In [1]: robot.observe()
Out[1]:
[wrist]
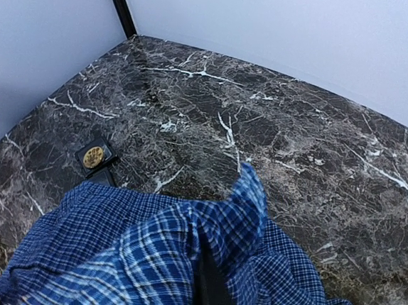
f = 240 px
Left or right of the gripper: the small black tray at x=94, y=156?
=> left
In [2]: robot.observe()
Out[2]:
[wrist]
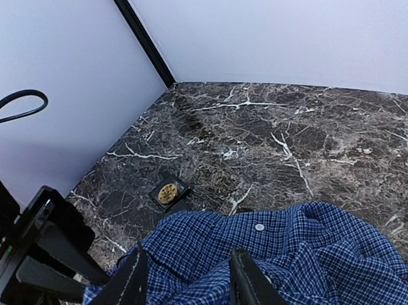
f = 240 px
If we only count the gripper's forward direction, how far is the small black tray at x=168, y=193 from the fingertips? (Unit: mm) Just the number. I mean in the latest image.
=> 302
